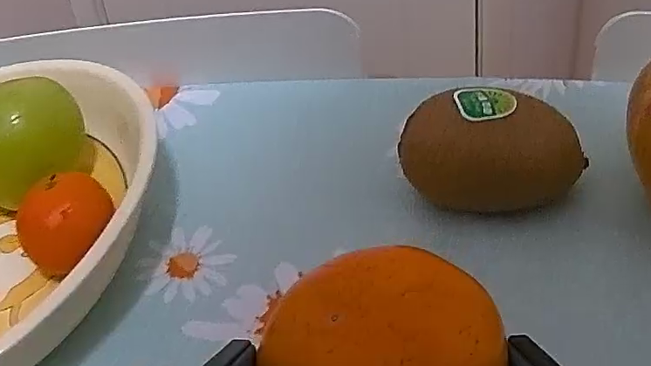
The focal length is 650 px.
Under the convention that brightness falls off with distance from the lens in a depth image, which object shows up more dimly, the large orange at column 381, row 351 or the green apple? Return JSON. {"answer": "the green apple"}
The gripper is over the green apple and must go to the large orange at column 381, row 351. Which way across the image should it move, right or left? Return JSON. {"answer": "right"}
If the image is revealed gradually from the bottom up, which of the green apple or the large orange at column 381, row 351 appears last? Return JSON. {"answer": "the green apple"}
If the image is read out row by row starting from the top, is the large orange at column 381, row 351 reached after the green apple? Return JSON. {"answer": "yes"}
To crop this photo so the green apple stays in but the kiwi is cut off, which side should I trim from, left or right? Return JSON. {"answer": "right"}
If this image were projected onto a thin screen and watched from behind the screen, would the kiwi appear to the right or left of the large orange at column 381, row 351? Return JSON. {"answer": "left"}
